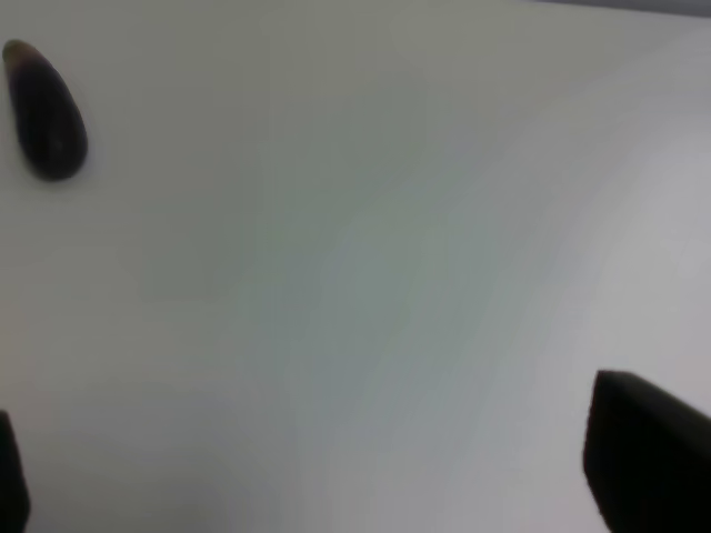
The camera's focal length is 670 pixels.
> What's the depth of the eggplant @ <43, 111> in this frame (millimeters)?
Close to 236 mm.
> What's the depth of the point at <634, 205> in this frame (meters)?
About 0.313 m.
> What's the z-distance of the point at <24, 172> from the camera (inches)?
I'd say 9.9 in.
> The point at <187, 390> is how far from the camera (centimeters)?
Roughly 26.2 cm.
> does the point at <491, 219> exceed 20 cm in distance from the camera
yes
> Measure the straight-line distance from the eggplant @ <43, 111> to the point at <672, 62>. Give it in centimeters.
Approximately 27.0 cm.
